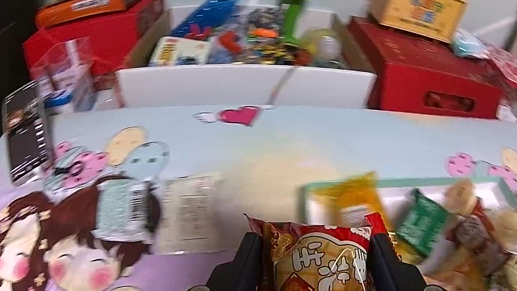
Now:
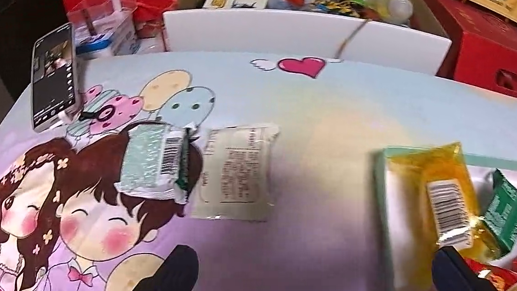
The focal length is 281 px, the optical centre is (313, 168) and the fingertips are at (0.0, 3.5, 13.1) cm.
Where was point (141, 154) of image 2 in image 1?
[112, 205]
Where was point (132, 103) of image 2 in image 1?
[99, 159]
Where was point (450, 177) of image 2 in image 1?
[361, 202]
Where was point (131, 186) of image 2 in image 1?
[107, 232]
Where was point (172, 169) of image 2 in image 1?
[140, 216]
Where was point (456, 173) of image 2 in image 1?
[368, 198]
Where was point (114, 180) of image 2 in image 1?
[92, 228]
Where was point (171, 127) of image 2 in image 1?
[135, 181]
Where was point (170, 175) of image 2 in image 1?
[138, 221]
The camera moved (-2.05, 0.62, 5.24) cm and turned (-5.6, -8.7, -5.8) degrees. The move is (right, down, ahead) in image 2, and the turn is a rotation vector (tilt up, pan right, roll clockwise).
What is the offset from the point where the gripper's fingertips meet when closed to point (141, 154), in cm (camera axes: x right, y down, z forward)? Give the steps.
Match in image 1: (112, 205)
Lens distortion: too large to triangulate
Depth by eye ≈ 19.5 cm
Right of the camera ≈ -13.8 cm
Down from the camera ≈ -1.2 cm
From the fingertips = (right, down, depth) - fingertips = (-13.8, -1.2, 19.5) - (0.0, 3.5, 13.1) = (-13.8, -4.7, 6.4) cm
If I closed now, would that point be between the fingertips? no
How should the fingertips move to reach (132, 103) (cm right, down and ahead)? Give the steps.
Match in image 1: (99, 159)
Lens distortion: too large to triangulate
Depth by eye ≈ 25.6 cm
Right of the camera ≈ -19.8 cm
Down from the camera ≈ -7.2 cm
From the fingertips = (right, down, depth) - fingertips = (-19.8, -7.2, 25.6) - (0.0, 3.5, 13.1) = (-19.8, -10.7, 12.5) cm
If I closed now, would that point be between the fingertips? no
